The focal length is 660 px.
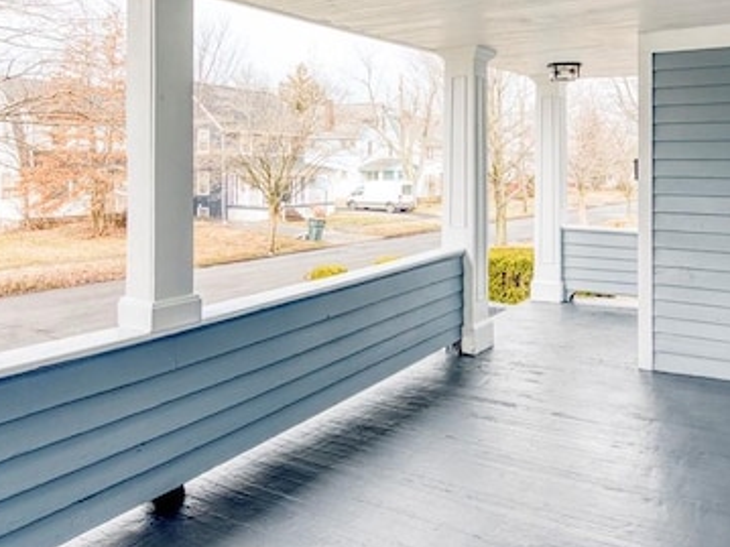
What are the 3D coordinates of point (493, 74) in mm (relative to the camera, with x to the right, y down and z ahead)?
(2248, -3474, 11128)

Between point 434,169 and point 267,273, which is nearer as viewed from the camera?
point 267,273

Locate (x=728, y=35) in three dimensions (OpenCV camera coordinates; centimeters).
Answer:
(260, -170, 432)

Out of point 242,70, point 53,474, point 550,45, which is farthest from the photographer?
point 242,70

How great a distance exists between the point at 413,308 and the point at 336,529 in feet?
7.22

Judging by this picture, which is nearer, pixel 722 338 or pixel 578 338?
pixel 722 338

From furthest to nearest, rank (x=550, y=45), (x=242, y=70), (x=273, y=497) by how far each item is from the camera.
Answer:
1. (x=242, y=70)
2. (x=550, y=45)
3. (x=273, y=497)

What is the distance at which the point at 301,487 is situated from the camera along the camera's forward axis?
3.33 metres

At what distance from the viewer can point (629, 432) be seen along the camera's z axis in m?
3.77

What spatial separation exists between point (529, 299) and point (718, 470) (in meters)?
4.60

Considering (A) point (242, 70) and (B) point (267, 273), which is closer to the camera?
(B) point (267, 273)

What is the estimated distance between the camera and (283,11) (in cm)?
409

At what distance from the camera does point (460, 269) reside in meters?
5.44

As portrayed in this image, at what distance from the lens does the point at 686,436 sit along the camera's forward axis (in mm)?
3665

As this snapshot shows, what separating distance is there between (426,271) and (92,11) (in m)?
3.43

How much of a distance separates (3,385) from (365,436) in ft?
6.48

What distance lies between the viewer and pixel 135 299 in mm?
3089

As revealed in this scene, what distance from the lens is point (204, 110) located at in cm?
711

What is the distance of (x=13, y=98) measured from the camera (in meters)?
5.29

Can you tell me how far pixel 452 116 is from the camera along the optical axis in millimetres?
5393

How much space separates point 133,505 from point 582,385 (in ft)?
9.99

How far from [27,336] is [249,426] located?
1.37 m

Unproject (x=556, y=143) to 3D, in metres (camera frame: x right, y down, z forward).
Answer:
(2.23, -1.52, 7.37)
